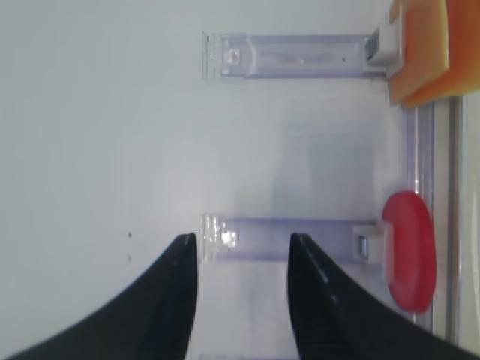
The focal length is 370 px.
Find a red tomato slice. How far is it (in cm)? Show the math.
Pixel: (409, 251)
Opposite edges: (406, 191), (414, 311)
Apparent span = √((414 - 406)² + (311 - 191)²) = 120 px
True span ≈ 7.9 cm
Distance from the camera = focal length × true span / apparent span = 370 × 7.9 / 120 = 24.4 cm
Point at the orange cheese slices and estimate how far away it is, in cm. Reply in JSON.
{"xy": [424, 49], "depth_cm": 23.8}
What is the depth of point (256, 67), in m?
0.32
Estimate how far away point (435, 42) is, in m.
0.22
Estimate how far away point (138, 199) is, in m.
0.32
